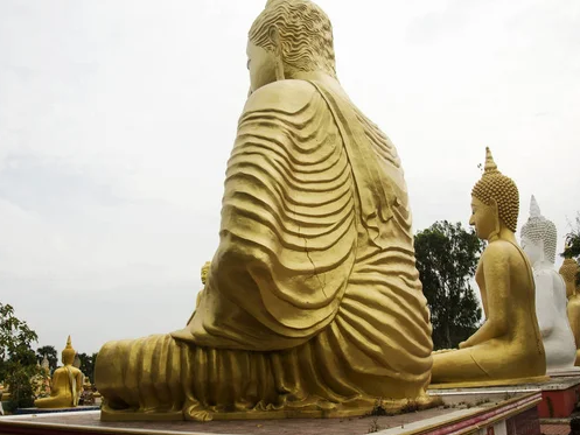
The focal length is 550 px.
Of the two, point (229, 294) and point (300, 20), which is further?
point (300, 20)

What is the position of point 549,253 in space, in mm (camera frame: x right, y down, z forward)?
(5561, 775, 12059)

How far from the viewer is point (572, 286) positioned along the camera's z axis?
14405 mm

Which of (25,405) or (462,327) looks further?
(462,327)

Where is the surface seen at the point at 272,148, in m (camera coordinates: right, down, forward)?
(-0.11, -0.45, 3.58)

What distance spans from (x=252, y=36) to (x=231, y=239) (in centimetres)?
254

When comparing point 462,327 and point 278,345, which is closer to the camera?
point 278,345

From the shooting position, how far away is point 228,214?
3.34m

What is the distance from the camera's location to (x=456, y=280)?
2477cm

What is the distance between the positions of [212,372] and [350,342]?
89cm

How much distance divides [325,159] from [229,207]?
958 millimetres

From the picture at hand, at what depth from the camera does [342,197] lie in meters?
3.95

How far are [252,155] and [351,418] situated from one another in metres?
1.70

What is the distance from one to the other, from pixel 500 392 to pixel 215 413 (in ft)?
10.2

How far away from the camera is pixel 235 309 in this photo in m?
3.36

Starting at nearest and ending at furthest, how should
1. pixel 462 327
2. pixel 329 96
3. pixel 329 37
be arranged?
1. pixel 329 96
2. pixel 329 37
3. pixel 462 327

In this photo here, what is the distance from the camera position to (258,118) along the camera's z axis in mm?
3778

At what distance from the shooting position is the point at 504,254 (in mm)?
7020

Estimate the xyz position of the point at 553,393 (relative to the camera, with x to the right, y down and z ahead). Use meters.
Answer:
(2.86, 1.91, 6.10)

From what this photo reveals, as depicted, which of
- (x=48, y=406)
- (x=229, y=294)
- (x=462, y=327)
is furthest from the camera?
(x=462, y=327)

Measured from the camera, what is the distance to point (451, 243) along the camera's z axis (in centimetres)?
2505

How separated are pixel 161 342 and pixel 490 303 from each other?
465cm

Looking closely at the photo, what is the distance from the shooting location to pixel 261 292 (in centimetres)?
323
